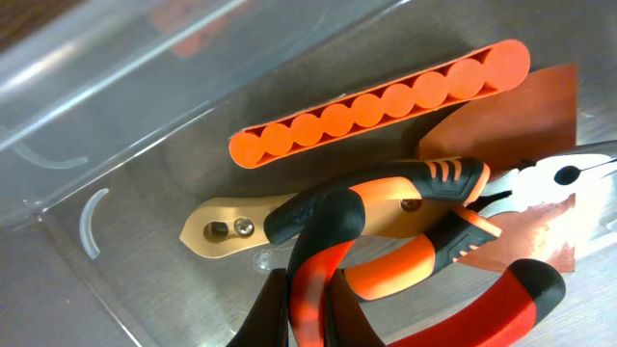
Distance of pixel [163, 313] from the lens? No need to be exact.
I'd say 173 millimeters.

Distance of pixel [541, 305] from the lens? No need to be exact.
I'd say 84 millimeters.

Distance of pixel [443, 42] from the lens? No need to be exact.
I'd say 141 millimeters.

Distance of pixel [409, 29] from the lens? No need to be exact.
I'd say 139 millimeters.

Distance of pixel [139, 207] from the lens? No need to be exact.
I'd say 158 millimeters.

